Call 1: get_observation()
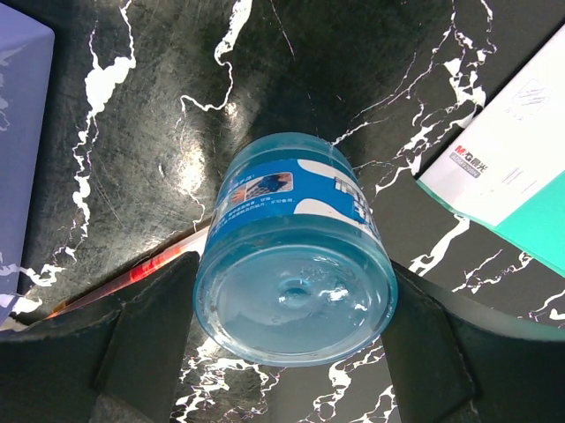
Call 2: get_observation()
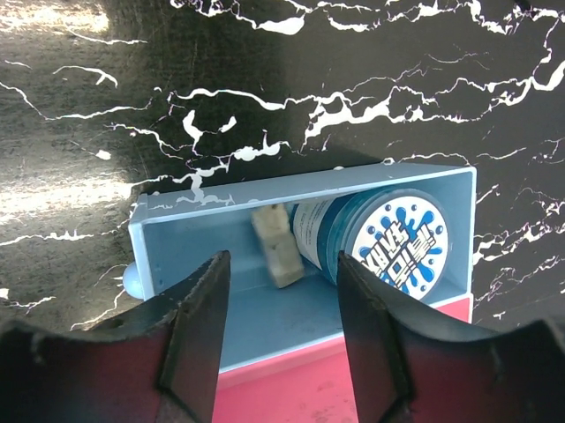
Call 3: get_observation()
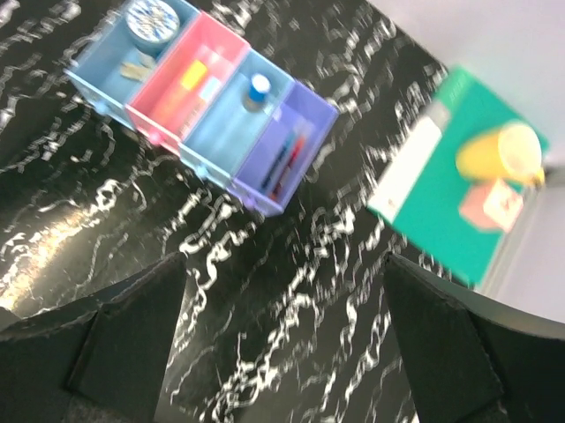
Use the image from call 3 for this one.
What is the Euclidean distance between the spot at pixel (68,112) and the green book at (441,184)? 58.1 cm
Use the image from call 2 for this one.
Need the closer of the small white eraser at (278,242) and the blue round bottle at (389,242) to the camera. the blue round bottle
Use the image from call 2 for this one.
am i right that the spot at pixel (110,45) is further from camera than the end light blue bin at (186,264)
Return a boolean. false
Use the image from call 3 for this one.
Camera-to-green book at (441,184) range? 59.2 cm
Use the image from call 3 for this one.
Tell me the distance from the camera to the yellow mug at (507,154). 54.8 cm
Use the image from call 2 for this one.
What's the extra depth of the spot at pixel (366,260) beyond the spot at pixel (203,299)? 6.2 cm
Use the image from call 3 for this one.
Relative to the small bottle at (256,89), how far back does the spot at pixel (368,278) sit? 8.6 cm
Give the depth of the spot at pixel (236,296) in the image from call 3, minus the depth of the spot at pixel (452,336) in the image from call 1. 41.6 cm
